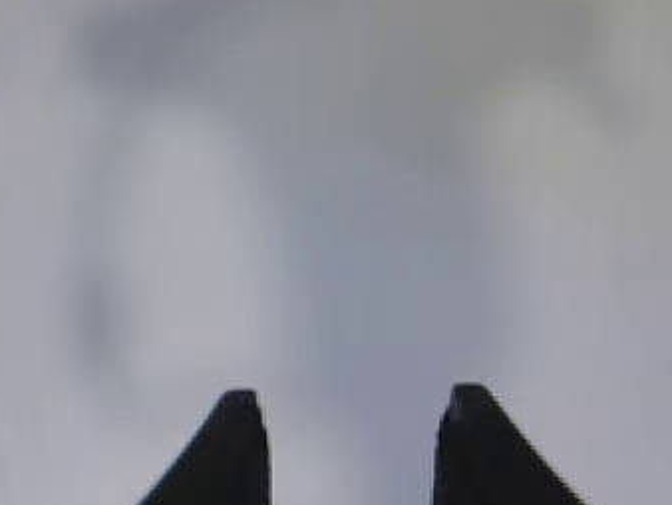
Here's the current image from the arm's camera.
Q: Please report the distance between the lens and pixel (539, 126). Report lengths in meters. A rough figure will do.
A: I'd estimate 0.32 meters.
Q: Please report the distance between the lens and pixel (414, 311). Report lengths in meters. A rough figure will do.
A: I'd estimate 0.32 meters.
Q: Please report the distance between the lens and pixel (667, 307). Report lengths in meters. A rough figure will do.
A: I'd estimate 0.33 meters.
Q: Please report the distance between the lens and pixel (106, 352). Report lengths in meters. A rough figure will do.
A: I'd estimate 0.31 meters.
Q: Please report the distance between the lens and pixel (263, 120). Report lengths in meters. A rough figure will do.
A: I'd estimate 0.32 meters.
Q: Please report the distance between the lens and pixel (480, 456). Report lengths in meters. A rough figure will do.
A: I'd estimate 0.10 meters.
